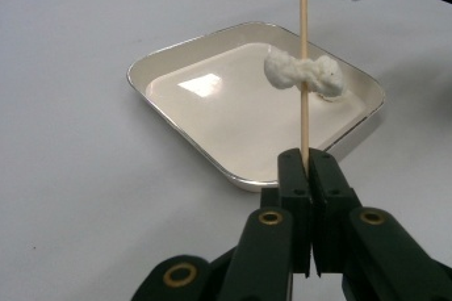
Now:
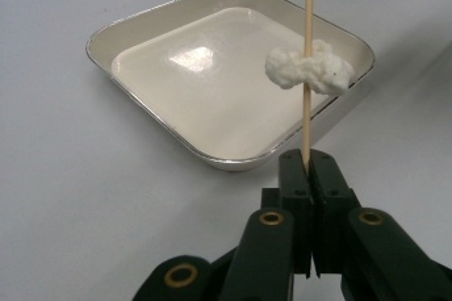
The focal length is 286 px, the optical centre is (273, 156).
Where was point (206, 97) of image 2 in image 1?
[232, 122]
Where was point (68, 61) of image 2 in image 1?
[107, 85]
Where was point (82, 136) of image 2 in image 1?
[120, 152]
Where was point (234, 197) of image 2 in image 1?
hidden
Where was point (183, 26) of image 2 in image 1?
[210, 58]
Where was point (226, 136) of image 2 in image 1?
[251, 158]
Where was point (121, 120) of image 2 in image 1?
[155, 140]
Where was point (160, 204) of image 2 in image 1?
[192, 217]
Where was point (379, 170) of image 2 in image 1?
[390, 194]
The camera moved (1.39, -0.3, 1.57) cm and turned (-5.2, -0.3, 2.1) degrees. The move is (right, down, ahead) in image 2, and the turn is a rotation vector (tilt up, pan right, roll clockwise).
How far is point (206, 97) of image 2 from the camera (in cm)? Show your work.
Same point in image 1: (232, 122)
Lens distortion: small
Without the rotation = (232, 122) rotated by (5.2, 0.3, -2.1) degrees = (231, 97)
Disparity in x = 231 - 206 = 25 px
Pixels from centre = 231 - 273 = -42 px
Depth = (focal length · move right - pixels from centre · move ahead) / disparity = (286 · 1.39 - (-42) · 1.57) / 25 = (397.54 - (-65.94)) / 25 = 463.48 / 25 = 18.5 cm
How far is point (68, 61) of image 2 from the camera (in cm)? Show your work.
Same point in image 1: (107, 85)
Lens distortion: small
Without the rotation = (107, 85) rotated by (5.2, 0.3, -2.1) degrees = (102, 63)
Disparity in x = 102 - 68 = 34 px
Pixels from centre = 102 - 273 = -171 px
Depth = (focal length · move right - pixels from centre · move ahead) / disparity = (286 · 1.39 - (-171) · 1.57) / 34 = (397.54 - (-268.47)) / 34 = 666.01 / 34 = 19.6 cm
